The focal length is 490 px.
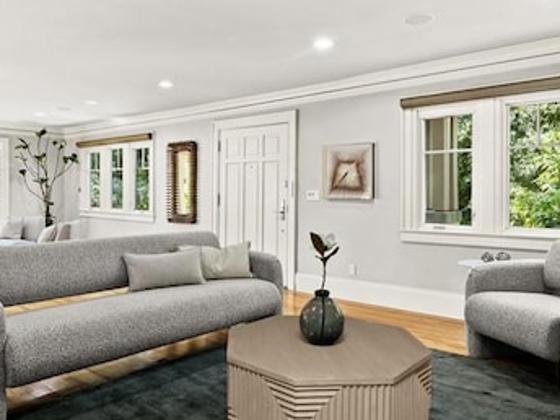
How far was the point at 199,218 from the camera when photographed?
674 centimetres

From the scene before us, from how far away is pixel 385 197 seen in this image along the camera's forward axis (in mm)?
4922

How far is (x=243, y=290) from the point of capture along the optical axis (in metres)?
3.40

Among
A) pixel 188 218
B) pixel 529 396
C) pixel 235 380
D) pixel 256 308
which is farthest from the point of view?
pixel 188 218

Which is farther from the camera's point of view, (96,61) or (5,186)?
(5,186)

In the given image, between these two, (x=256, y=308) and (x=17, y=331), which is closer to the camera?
(x=17, y=331)

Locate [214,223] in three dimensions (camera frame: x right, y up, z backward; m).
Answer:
(-0.88, -0.19, -6.54)

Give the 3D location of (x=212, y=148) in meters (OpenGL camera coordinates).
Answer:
(-0.90, 0.81, -6.52)

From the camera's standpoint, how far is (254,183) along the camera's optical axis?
6045 mm

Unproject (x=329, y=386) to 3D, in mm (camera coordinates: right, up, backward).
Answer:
(175, -630, -1763)

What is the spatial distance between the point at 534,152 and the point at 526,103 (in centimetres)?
41

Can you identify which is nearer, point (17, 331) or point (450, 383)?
point (17, 331)

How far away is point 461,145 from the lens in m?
4.53

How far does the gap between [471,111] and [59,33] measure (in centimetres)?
347

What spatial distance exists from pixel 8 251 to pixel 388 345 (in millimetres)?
2199

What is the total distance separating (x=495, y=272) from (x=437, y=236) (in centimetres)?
117

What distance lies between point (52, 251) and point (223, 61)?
2.33 metres

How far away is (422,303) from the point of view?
182 inches

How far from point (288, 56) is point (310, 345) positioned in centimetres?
289

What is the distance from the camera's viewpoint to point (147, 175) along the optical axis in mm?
7498

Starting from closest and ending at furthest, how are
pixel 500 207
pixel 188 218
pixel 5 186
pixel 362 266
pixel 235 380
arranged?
pixel 235 380 < pixel 500 207 < pixel 362 266 < pixel 188 218 < pixel 5 186

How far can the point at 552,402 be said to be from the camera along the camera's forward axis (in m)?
2.62

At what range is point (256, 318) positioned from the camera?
135 inches
